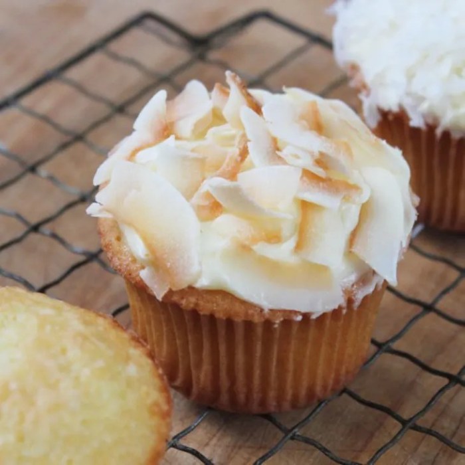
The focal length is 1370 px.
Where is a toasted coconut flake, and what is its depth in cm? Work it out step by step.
Position in the image: (155, 220)
Edge pixels: (115, 165), (196, 277)
Size in pixels = sqrt((196 - 115)^2 + (277 - 165)^2) = 138 px
True size: about 3.0 cm
Distance = focal length * true size / size in pixels = 1370 * 3.0 / 138 = 29.8 cm
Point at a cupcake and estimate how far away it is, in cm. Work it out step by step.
Position in the image: (255, 240)
Edge pixels: (226, 75), (292, 407)
Size in pixels = sqrt((292 - 226)^2 + (407 - 75)^2) = 338 px
True size: about 7.6 cm
Distance = focal length * true size / size in pixels = 1370 * 7.6 / 338 = 30.8 cm
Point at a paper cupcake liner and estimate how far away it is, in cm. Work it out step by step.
Position in the image: (254, 353)
Edge pixels: (136, 331), (363, 359)
Size in pixels = sqrt((363 - 136)^2 + (359 - 331)^2) = 229 px
True size: about 5.3 cm
Distance = focal length * true size / size in pixels = 1370 * 5.3 / 229 = 31.7 cm
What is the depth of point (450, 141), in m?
0.357
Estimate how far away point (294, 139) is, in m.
0.312
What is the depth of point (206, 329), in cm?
31.0
